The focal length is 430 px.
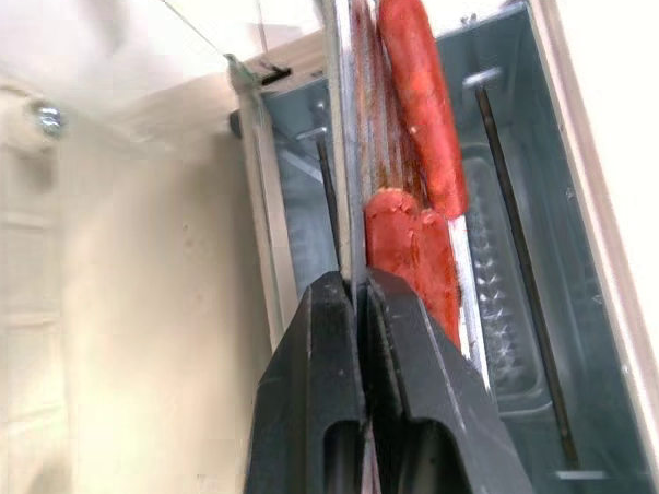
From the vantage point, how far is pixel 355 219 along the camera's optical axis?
9.3cm

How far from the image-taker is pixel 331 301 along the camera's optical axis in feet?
0.253

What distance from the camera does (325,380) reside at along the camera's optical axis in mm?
61

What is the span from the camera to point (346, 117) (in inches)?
3.78

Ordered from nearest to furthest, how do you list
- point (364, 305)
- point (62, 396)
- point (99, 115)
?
point (364, 305) → point (62, 396) → point (99, 115)

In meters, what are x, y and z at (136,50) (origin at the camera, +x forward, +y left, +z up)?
(0.260, 0.119, 0.121)

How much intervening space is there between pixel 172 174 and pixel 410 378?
9.23 inches

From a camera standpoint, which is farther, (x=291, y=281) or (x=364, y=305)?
(x=291, y=281)

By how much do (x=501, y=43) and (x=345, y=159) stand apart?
0.183 m

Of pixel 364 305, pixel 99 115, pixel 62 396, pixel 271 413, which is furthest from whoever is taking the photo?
pixel 99 115

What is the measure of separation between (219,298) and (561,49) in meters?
0.223

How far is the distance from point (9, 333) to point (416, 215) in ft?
0.466

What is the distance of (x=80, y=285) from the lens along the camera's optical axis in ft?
0.581

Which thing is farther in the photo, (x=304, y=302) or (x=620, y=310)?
(x=620, y=310)

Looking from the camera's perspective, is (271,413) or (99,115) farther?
(99,115)

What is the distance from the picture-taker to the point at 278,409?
6.0 cm

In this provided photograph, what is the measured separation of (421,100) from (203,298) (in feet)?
0.560

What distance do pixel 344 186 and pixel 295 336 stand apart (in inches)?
1.45

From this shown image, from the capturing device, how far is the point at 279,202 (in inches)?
9.53

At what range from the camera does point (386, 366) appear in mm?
64

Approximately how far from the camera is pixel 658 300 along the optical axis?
17.7 cm

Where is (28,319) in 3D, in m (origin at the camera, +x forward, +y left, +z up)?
(0.152, 0.109, -0.026)

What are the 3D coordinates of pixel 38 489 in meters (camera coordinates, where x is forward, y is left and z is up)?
(0.138, 0.096, -0.080)
